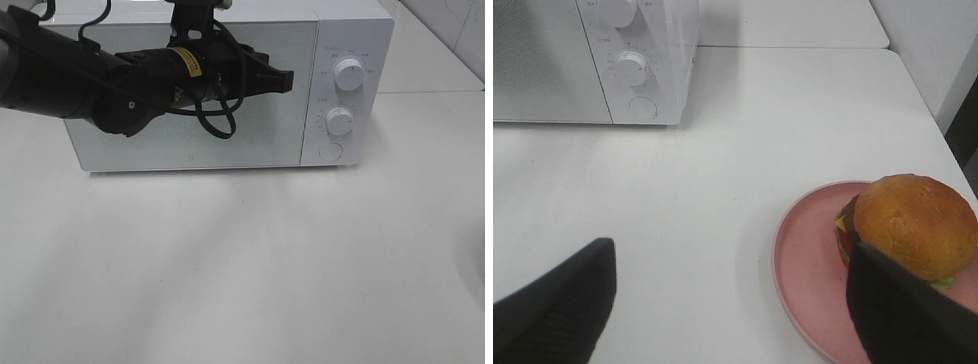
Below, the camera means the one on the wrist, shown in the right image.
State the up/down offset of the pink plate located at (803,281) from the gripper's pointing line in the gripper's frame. down: 15.4 cm
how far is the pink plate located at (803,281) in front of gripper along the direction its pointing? 19.2 cm
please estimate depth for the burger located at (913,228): 30.2 cm
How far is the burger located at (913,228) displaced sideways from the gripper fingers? right: 14.4 cm
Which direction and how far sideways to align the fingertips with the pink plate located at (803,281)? right: 6.8 cm
